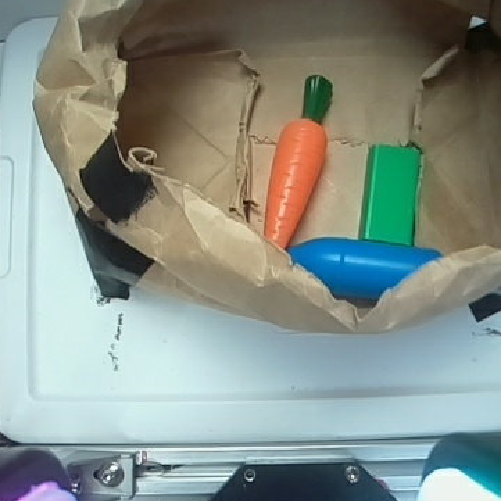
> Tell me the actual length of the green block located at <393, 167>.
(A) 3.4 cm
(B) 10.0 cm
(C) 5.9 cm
C
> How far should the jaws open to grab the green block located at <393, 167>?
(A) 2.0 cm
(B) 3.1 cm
B
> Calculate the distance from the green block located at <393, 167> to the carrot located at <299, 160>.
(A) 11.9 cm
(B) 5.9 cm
B
